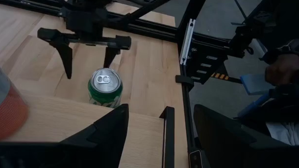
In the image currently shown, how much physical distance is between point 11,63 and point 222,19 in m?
2.83

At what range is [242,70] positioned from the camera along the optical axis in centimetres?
192.5

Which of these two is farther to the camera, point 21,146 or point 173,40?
point 173,40

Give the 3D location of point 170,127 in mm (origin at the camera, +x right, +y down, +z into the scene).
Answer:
(26, 55, 198)

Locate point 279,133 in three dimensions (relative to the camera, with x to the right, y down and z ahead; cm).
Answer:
(54.9, 20.9, 66.8)

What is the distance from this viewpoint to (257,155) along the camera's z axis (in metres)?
0.05

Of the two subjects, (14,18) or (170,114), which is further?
(14,18)

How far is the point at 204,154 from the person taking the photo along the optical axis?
0.32 metres

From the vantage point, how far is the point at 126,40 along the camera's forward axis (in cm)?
33.2

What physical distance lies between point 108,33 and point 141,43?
0.386 ft

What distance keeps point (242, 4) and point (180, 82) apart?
11.449ft

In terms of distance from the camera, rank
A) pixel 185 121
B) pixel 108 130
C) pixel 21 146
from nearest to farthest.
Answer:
pixel 21 146 → pixel 108 130 → pixel 185 121

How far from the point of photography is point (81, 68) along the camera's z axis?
43.1 cm

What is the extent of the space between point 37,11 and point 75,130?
1.713ft

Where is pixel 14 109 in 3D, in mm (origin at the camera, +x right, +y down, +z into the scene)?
(-145, 28, 167)

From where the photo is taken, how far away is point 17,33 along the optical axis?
448 mm

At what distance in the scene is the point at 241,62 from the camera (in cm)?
201.5

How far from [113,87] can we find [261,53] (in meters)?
2.59

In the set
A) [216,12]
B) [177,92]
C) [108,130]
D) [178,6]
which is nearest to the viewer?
[108,130]

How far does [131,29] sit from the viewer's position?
22.34 inches

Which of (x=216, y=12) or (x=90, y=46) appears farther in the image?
(x=216, y=12)

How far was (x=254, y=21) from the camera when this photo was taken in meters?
0.53

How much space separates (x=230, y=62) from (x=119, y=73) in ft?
6.14
